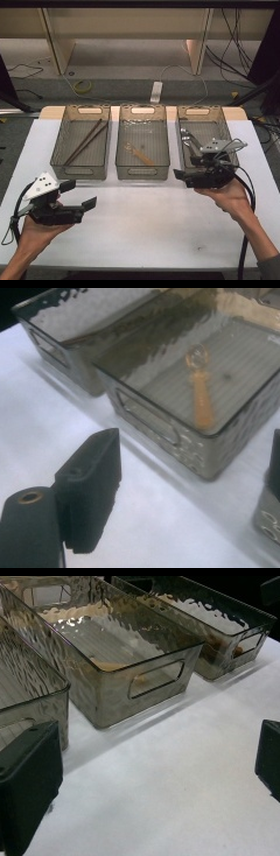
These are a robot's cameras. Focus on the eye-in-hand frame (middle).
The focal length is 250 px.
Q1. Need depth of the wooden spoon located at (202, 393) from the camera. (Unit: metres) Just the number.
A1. 0.291

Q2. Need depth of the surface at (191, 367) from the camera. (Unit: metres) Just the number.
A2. 0.324

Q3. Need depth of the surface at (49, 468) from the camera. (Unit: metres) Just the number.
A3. 0.284

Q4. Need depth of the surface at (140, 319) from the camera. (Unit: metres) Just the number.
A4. 0.314

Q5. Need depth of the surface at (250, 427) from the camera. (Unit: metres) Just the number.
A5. 0.223

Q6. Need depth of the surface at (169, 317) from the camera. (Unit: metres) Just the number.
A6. 0.298

